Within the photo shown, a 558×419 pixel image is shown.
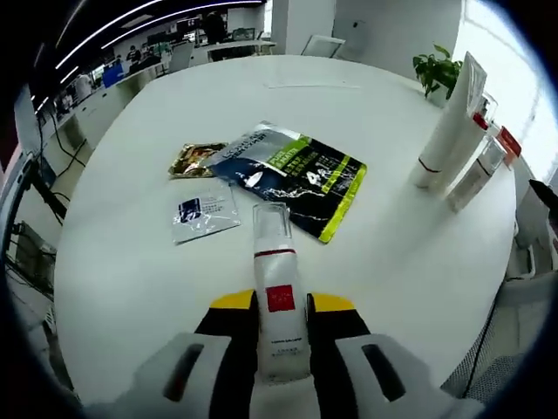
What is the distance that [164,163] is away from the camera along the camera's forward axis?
20.3 centimetres

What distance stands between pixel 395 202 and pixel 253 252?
6.31 inches

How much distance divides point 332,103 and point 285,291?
35.6 cm

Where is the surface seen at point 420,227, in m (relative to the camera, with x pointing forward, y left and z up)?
(0.163, -0.154, -0.021)

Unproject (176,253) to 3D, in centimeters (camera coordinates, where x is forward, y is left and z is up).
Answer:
(13.9, 9.3, -3.9)

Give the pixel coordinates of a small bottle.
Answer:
(475, 175)

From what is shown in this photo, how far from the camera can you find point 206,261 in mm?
138

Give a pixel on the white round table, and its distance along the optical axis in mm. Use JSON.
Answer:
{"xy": [131, 262], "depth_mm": 127}

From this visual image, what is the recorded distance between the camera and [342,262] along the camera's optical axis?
14.3 cm

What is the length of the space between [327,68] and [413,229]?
0.692m

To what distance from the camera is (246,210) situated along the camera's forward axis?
0.167 meters

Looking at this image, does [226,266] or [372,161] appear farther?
[372,161]

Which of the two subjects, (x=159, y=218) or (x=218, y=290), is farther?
(x=159, y=218)

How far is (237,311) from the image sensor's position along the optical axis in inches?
3.29

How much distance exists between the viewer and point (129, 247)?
136 mm

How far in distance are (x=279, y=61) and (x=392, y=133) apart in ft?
1.967

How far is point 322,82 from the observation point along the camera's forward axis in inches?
16.14

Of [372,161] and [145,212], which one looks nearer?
[145,212]

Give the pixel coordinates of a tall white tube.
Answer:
(446, 127)

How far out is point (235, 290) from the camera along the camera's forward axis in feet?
0.416

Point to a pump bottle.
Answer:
(479, 120)
